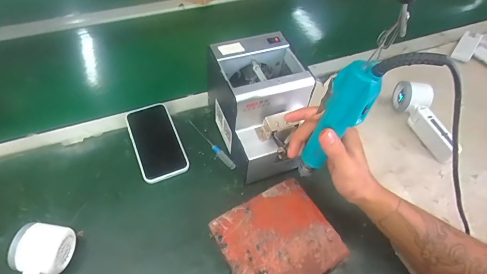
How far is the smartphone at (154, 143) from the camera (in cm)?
52.5
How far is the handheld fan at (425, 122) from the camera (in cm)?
57.5
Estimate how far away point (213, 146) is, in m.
0.531
